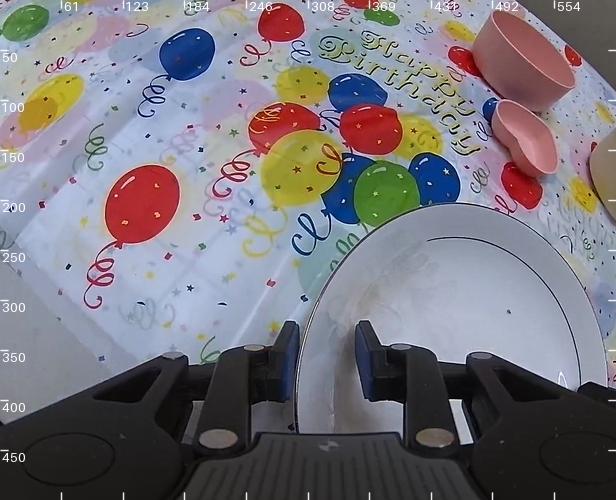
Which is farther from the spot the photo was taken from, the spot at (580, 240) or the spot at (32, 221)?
spot at (580, 240)
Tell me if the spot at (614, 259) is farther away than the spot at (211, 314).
Yes
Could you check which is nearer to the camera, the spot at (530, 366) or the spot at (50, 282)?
spot at (50, 282)
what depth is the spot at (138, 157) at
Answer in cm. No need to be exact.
19
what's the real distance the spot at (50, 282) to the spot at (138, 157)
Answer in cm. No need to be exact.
9
